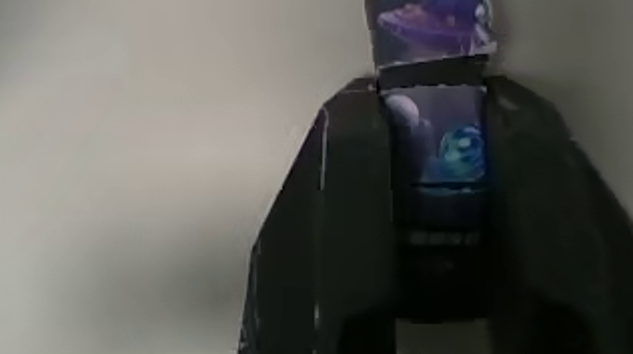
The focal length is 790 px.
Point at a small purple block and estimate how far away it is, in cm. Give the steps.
Pixel: (431, 25)
Opposite edges: (369, 26), (490, 10)
Apparent size = sqrt((490 - 369)^2 + (26 - 10)^2) = 122 px
Physical size ≈ 1.7 cm
Distance from the camera = focal length * physical size / apparent size = 790 * 1.7 / 122 = 11.0 cm
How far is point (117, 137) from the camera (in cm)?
11.1
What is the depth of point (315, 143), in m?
0.097
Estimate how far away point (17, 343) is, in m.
0.107
